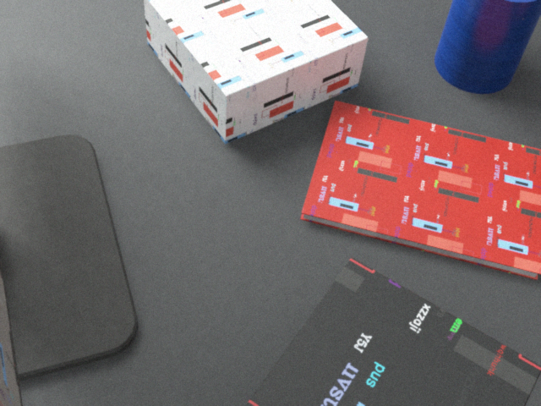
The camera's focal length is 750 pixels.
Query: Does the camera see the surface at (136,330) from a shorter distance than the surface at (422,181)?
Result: Yes.
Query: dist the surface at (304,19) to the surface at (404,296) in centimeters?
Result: 29.8
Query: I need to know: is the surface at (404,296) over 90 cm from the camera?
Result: No.
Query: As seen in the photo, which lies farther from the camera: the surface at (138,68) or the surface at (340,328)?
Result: surface at (138,68)
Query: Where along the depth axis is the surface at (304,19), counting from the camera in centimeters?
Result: 70.0
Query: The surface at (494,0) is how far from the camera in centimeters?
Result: 66.1
